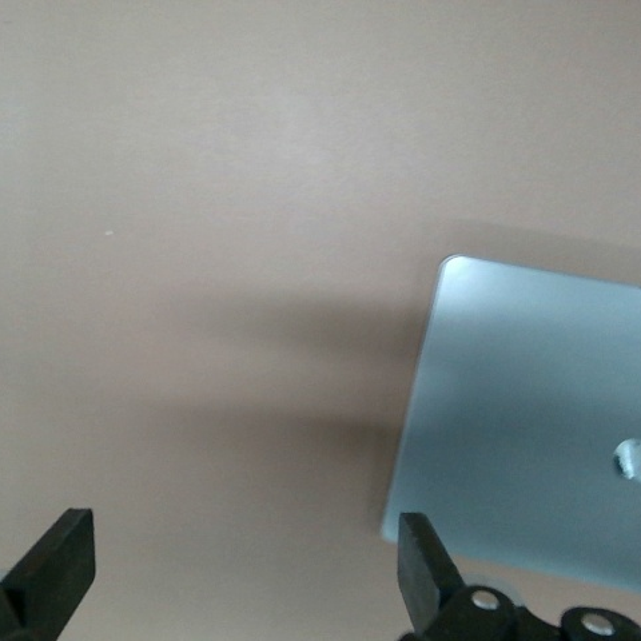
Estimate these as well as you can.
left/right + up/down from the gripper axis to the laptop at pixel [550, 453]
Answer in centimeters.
19.5 cm to the right and 4.1 cm down
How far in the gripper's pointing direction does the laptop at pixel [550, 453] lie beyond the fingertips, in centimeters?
18.5 cm
